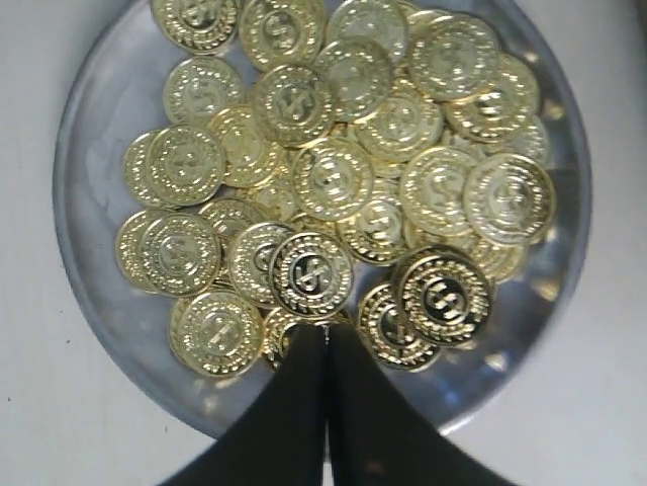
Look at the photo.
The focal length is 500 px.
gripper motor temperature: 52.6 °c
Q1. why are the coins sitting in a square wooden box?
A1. they aren't in a square wooden box, they're on a round metallic-looking dish.

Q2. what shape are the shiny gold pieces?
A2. they're round and flat, like discs.

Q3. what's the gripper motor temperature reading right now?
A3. the gripper motor is reading 52.6 °c.

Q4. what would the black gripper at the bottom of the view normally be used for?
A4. grasping and picking things up

Q5. Where is the plate at x=96, y=96 left-right relative to the gripper fingers, and how far, in cm?
A5. left: 9.1 cm

